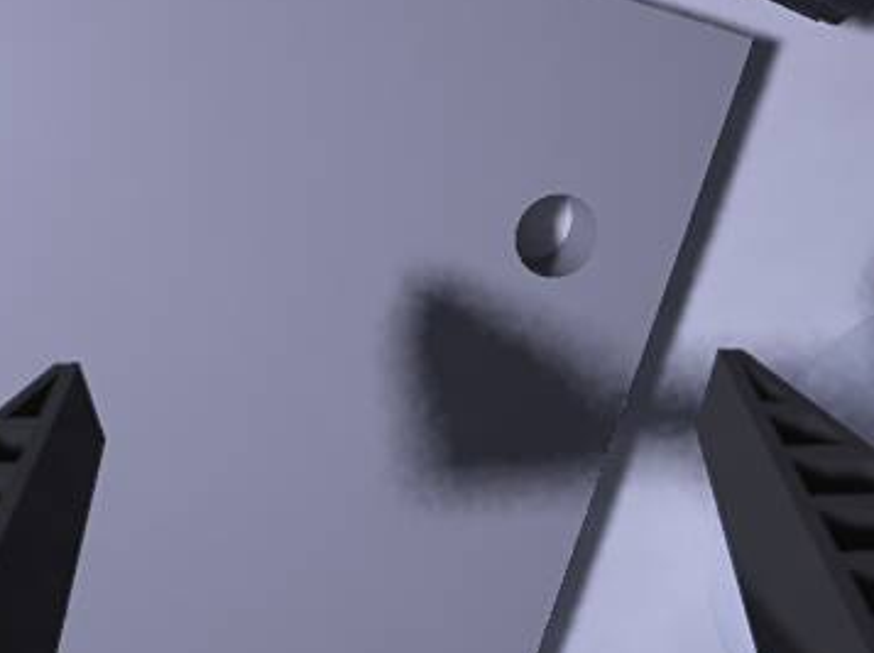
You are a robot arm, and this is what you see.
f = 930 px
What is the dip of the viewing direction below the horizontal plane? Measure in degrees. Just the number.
69
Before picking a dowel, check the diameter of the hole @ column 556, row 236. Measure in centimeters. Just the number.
1.9
